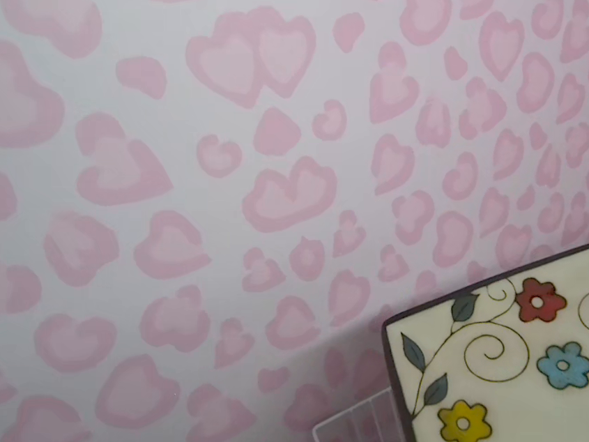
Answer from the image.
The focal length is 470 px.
### The spot at pixel (x=445, y=321) — depth?
13.9 in

### The spot at pixel (x=306, y=239) — depth?
20.3 in

### The spot at pixel (x=551, y=275) — depth?
13.6 in

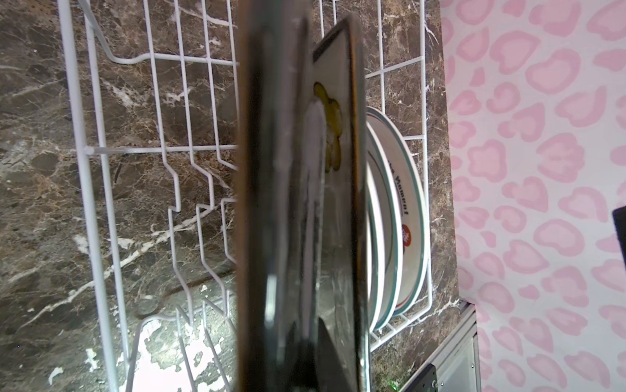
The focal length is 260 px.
### The spot at pixel (x=386, y=177) — depth?
7.2 in

### The spot at pixel (x=474, y=270) — depth?
28.4 in

### The spot at pixel (x=147, y=367) — depth?
9.9 in

